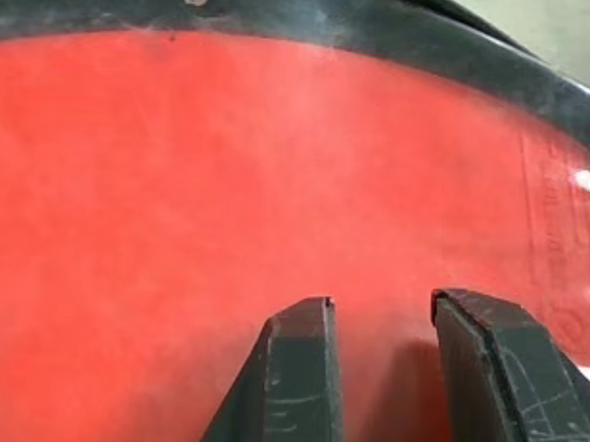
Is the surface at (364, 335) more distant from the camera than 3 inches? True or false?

true

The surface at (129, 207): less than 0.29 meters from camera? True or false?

true

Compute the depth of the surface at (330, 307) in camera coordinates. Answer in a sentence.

The surface at (330, 307) lies at roughly 97 millimeters from the camera.

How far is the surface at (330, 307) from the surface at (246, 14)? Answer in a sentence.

The distance of the surface at (330, 307) from the surface at (246, 14) is about 72 millimeters.

